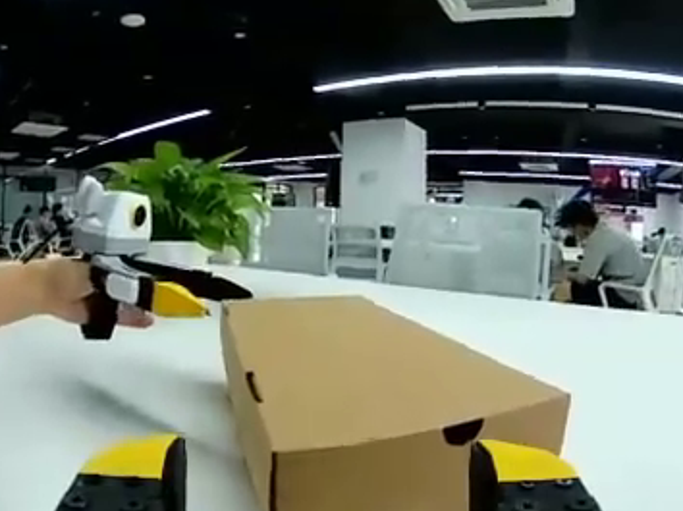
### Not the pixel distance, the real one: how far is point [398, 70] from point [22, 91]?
approximately 4.48 m

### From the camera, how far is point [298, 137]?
approximately 5.25 m

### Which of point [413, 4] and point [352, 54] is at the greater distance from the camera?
point [352, 54]

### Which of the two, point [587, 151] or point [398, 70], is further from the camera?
point [587, 151]

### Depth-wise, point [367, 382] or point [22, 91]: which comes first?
point [367, 382]

